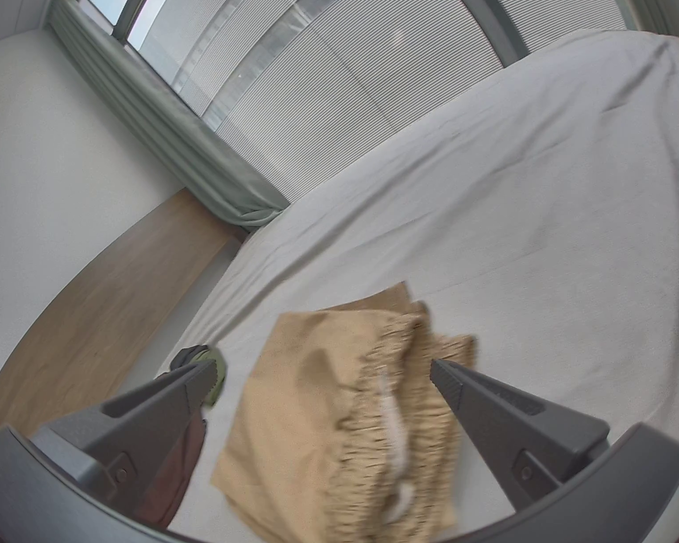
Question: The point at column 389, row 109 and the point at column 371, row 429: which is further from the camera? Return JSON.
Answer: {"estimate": "point at column 389, row 109"}

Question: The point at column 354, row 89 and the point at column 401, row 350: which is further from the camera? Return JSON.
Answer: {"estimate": "point at column 354, row 89"}

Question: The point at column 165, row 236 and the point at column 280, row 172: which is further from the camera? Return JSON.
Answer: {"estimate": "point at column 280, row 172"}

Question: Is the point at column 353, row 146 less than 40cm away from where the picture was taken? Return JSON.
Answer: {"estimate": false}

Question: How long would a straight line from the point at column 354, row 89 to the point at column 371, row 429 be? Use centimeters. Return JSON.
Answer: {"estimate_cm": 113}

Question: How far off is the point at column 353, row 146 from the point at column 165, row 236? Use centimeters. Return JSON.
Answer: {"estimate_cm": 100}

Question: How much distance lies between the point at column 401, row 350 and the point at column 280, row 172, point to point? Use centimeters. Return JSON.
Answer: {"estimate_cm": 121}

